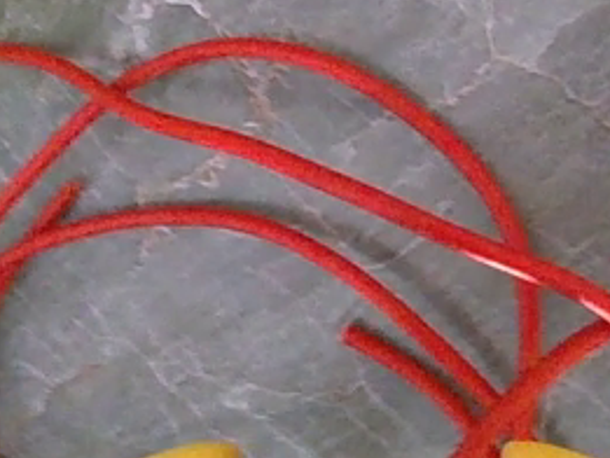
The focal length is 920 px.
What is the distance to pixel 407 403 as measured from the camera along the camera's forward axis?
154 mm

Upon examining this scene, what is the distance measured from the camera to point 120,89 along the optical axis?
0.16m

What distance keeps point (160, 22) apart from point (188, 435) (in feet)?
0.25

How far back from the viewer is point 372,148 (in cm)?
14.5

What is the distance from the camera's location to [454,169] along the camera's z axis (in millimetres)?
140

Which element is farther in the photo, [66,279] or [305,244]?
[66,279]

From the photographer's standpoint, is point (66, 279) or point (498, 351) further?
point (66, 279)

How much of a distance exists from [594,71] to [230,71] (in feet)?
0.19

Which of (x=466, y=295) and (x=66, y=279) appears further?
(x=66, y=279)

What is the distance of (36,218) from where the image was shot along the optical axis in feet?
0.57

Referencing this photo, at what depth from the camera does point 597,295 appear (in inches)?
4.79

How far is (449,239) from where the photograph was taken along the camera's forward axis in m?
0.14

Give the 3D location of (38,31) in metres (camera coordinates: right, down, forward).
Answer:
(-0.047, -0.035, 0.164)

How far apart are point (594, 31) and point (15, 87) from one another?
10.3cm

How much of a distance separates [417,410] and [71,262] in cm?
6.9

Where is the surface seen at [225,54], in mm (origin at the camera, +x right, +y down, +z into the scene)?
(-13, -28, 144)

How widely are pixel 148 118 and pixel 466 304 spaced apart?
0.201 ft

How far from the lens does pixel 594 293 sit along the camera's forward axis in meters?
0.12

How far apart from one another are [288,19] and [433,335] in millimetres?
56

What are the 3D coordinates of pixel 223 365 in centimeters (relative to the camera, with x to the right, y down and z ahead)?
(-1.4, 2.4, 16.7)

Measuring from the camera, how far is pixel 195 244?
0.16 metres
